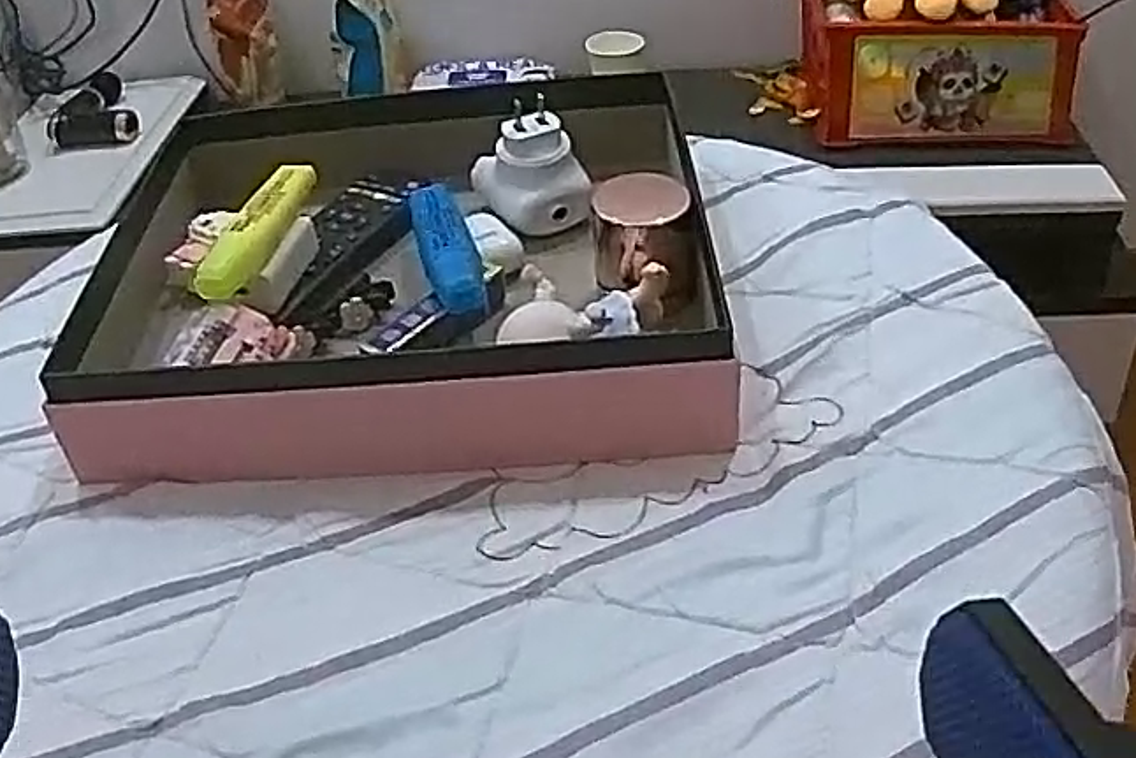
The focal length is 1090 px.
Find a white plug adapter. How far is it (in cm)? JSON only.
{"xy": [531, 174], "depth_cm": 54.3}
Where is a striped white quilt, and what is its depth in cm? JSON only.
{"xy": [449, 681], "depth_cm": 35.2}
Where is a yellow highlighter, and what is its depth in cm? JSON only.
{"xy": [259, 218], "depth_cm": 50.6}
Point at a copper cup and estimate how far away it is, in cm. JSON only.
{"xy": [642, 224], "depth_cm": 47.1}
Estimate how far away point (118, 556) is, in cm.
41.9
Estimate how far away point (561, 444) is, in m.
0.42
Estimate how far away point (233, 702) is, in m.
0.35
